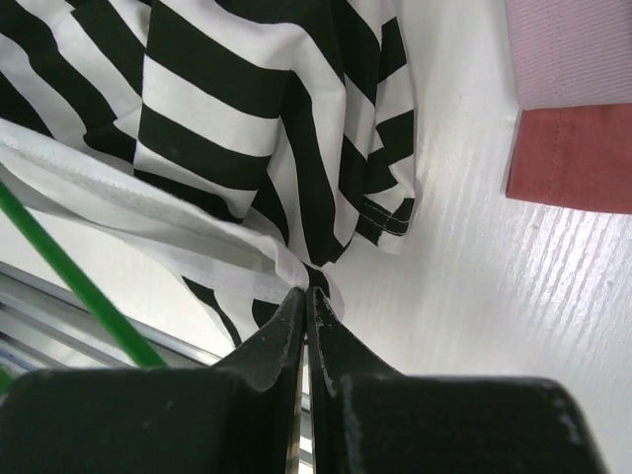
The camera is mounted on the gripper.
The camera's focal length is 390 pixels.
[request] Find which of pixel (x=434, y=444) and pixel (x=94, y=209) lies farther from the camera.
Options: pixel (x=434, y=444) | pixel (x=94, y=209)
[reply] pixel (x=94, y=209)
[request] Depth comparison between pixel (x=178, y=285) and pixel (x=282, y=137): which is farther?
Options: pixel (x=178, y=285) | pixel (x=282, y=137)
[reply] pixel (x=178, y=285)
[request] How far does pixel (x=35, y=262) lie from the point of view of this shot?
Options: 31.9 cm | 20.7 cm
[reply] 31.9 cm
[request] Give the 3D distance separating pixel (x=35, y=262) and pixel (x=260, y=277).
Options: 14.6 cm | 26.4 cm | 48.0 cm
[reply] 26.4 cm
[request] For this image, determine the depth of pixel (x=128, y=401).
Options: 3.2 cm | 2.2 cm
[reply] 3.2 cm
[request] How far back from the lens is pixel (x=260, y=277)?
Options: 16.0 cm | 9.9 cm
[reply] 16.0 cm
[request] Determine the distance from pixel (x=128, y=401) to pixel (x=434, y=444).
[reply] 2.5 cm
